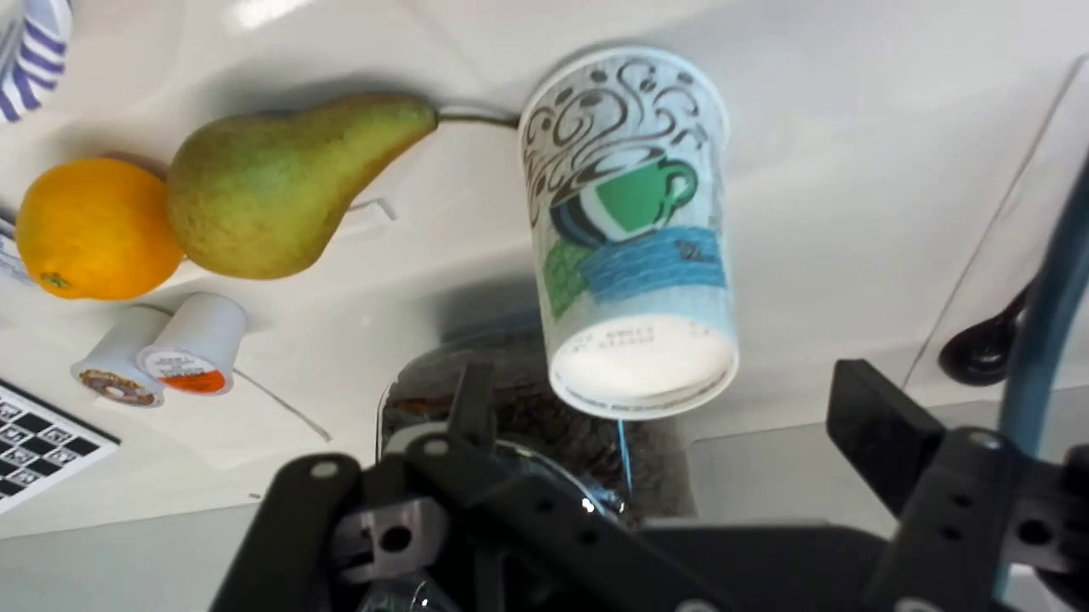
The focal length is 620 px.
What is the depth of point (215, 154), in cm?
24.7
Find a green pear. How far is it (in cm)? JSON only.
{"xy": [289, 188], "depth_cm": 25.5}
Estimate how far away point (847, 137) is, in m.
0.267
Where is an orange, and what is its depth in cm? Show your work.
Pixel: (99, 229)
Opposite edges: (76, 159), (114, 300)
Apparent size = √((114 - 76)² + (300 - 159)²) = 146 px
Real size ≈ 6.5 cm
Depth = focal length · real size / apparent size = 620 · 6.5 / 146 = 27.6 cm
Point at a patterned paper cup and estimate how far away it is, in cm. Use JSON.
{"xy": [630, 220], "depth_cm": 21.2}
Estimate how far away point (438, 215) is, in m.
0.317
